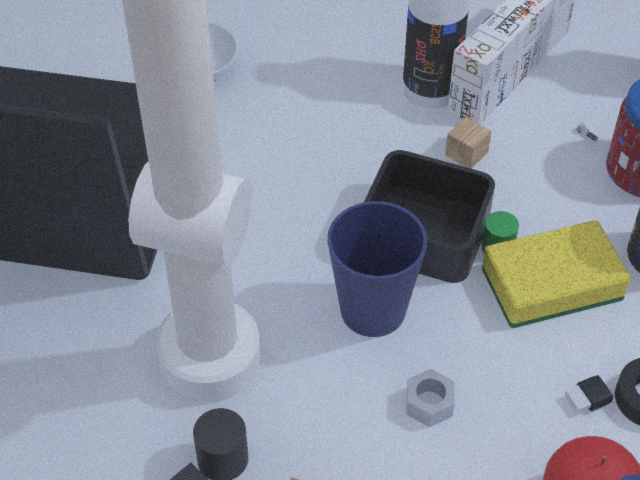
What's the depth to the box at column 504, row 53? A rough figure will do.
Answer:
118 centimetres
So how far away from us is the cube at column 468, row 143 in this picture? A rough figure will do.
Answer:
117 centimetres
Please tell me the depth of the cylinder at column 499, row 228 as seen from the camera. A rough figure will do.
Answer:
110 centimetres
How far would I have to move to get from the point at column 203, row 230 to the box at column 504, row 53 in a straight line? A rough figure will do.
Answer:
45 centimetres
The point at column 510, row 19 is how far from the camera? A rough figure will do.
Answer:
120 centimetres
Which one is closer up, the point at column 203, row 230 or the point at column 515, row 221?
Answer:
the point at column 203, row 230
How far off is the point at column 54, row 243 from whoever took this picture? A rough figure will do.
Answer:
107 centimetres
